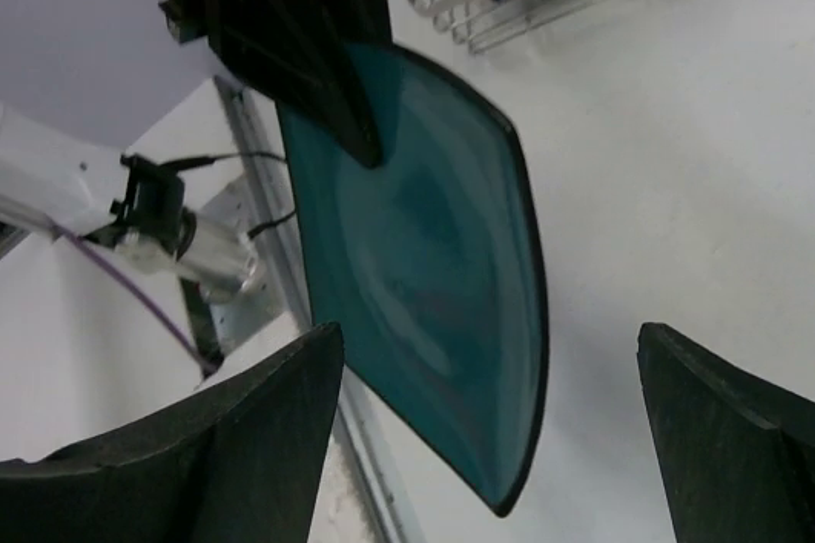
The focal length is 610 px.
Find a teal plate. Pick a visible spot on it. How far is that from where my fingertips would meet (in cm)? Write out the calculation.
Where the fingertips would meet: pixel (487, 336), depth: about 14.9 cm
Teal plate: pixel (424, 253), depth: about 25.0 cm
Forward = object depth - fingertip depth = 25.0 - 14.9 = 10.1 cm
Right of the fingertips: about -2.7 cm
Down from the fingertips: about -1.8 cm
Distance = sqrt(forward^2 + right^2 + down^2) = sqrt(10.1^2 + (-2.7)^2 + (-1.8)^2) = 10.6 cm
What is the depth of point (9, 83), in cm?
70.8
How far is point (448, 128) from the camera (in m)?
0.206
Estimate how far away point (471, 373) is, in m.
0.243
